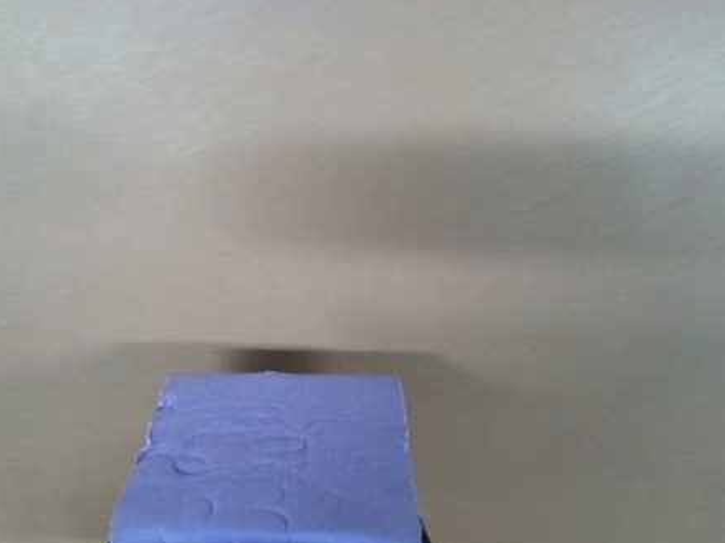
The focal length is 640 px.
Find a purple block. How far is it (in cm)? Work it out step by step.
Pixel: (265, 533)
Endpoints: (110, 536), (419, 536)
Size in pixels = 419 - 110 = 309 px
Physical size: about 5.8 cm
Distance from the camera = focal length * physical size / size in pixels = 640 * 5.8 / 309 = 12.0 cm
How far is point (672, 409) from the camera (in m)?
0.203
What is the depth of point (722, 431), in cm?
20.5
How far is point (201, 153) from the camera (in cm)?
18.1
